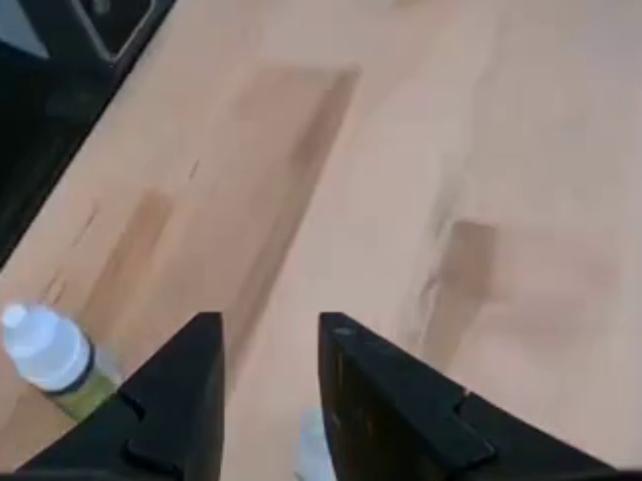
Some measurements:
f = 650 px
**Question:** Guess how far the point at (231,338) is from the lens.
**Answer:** ~189 mm

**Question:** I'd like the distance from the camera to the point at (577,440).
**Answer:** ~165 mm

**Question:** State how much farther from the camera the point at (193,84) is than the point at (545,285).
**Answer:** ~63 mm

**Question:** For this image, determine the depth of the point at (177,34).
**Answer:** ~271 mm

